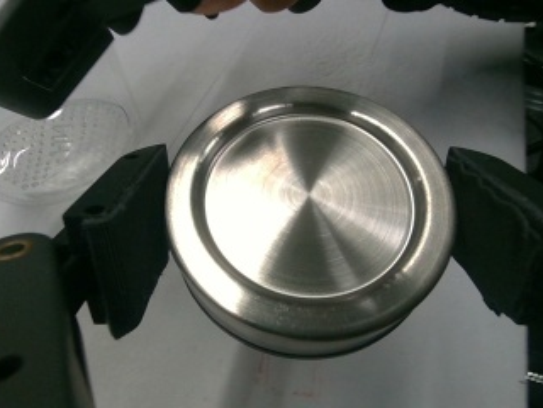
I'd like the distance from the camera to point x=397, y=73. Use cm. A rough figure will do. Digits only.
26
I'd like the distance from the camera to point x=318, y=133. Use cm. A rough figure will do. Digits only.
9
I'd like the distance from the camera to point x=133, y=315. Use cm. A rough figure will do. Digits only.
8
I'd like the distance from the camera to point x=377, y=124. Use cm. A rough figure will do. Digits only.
9
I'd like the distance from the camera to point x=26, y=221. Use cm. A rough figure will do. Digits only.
19
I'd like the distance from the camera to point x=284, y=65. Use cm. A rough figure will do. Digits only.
26
